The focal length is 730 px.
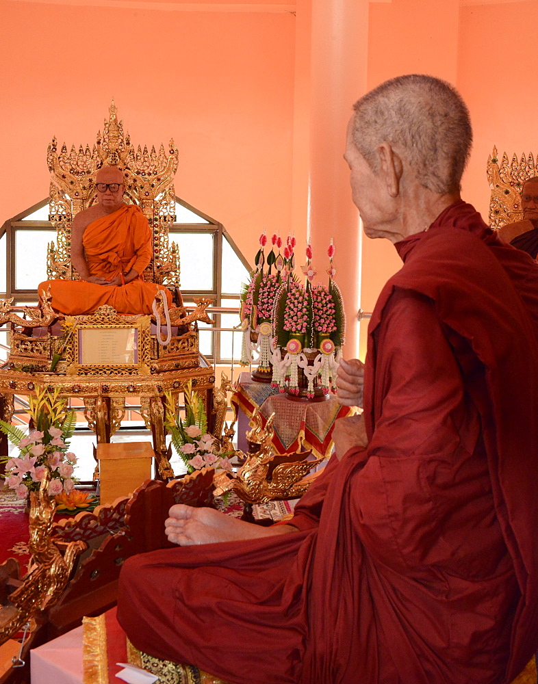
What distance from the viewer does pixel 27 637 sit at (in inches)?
74.8

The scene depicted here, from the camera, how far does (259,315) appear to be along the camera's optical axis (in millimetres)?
4137

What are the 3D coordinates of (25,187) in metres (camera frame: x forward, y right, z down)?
(7.71, -2.57, -1.64)

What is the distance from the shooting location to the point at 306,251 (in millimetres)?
3881

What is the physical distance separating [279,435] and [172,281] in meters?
1.97

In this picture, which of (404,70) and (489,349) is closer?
(489,349)

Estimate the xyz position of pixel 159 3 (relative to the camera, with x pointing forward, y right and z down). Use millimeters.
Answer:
(7758, -1160, -3596)

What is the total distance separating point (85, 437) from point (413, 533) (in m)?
4.64

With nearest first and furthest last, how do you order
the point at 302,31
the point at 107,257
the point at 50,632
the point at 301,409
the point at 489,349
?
the point at 489,349 < the point at 50,632 < the point at 301,409 < the point at 107,257 < the point at 302,31

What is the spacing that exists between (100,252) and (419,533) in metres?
3.99

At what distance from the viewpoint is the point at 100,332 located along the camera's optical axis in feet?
14.1

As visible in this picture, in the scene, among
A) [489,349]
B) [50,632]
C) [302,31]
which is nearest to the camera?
[489,349]

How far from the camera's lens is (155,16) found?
7781 millimetres

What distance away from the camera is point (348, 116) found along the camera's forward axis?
5.51m

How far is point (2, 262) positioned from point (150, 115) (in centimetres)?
231

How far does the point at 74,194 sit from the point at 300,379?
2361mm

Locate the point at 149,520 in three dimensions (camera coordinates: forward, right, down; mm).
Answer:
(2045, -335, 501)

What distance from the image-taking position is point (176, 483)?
6.88 ft

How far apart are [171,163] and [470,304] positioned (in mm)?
4322

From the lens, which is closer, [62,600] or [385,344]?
[385,344]

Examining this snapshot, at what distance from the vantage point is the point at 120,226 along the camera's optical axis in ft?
16.0

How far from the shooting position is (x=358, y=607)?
136cm

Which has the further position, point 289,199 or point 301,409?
point 289,199
